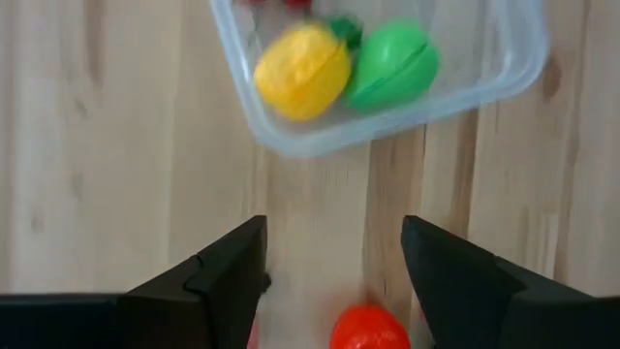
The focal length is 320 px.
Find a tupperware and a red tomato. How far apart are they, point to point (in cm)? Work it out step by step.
Tupperware: at (487, 33), depth ≈ 24.0 cm
Red tomato: at (366, 329), depth ≈ 20.9 cm
Gap in the image plane ≈ 23.4 cm
Depth gap = 24.0 − 20.9 = 3.1 cm
Straight-line distance = √(gap in the image plane² + depth gap²) = √(23.4² + 3.1²) = 23.6 cm
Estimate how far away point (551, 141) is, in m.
0.26
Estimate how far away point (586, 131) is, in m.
0.26
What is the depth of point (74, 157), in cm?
19.4
